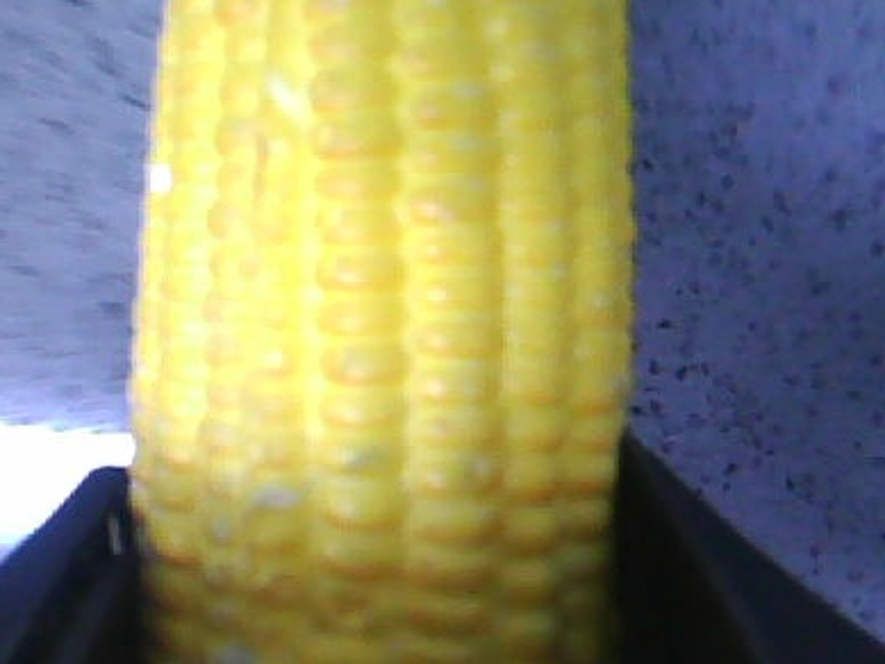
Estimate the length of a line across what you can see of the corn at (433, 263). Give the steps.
True size ≈ 4.5 cm
Endpoints: (144, 263), (629, 263)
Apparent size = 629 - 144 = 485 px
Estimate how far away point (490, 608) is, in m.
0.09
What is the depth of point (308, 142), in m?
0.10
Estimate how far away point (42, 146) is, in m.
0.20
